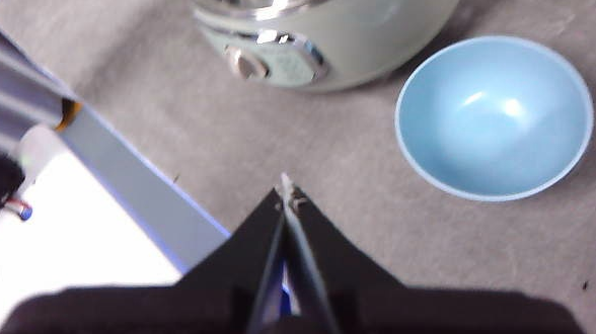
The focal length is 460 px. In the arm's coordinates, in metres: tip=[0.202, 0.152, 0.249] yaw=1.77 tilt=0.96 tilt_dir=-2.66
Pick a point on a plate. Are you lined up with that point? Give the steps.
Plate: at (494, 116)
Going straight down, the gripper lands at: (405, 307)
Error right in the image ≈ 0.085 m
Error up in the image ≈ 0.129 m
Image right, in the arm's axes = (cos(yaw), sin(yaw)) = (cos(1.77), sin(1.77)) = (-0.198, 0.980)
Image up, in the arm's axes = (-sin(yaw), cos(yaw)) = (-0.980, -0.198)
Move = error right × image right + error up × image up = 0.085 × (-0.198, 0.980) + 0.129 × (-0.980, -0.198) = (-0.143, 0.058) m
New position = tip + move = (0.202, 0.152) + (-0.143, 0.058) = (0.059, 0.210) m
Length of the move = √((-0.143)² + 0.058²) = 0.154 m
Lined up (within 0.02 m)? 0.154 ≥ 0.02, so no
